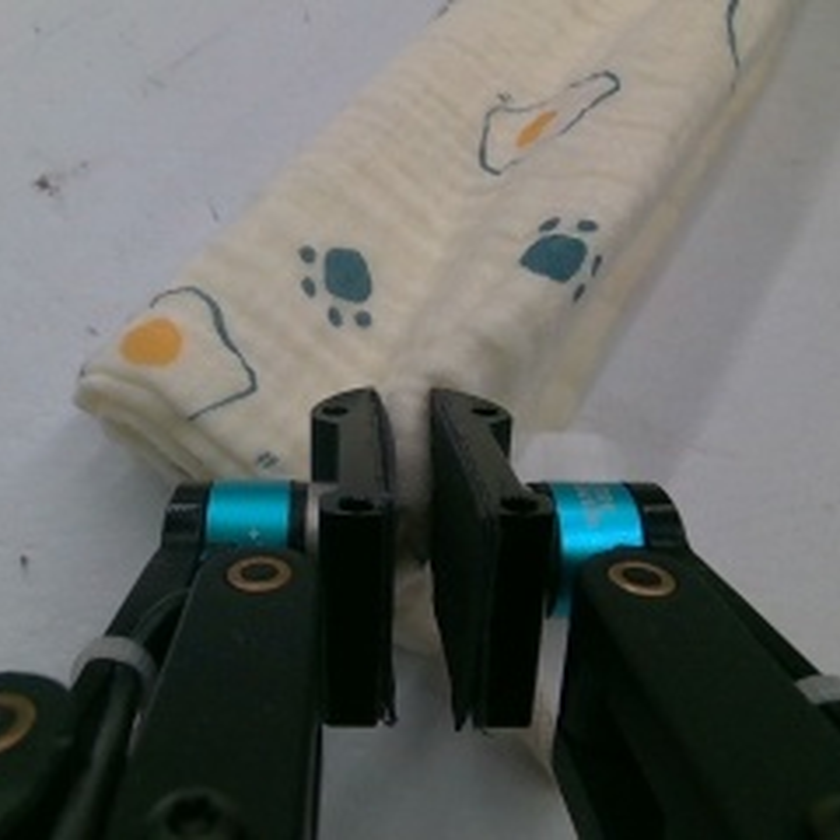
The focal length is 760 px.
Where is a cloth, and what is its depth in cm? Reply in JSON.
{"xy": [463, 194], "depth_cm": 15.4}
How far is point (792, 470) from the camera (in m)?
0.140
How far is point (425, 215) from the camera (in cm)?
14.8
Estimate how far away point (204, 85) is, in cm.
19.2
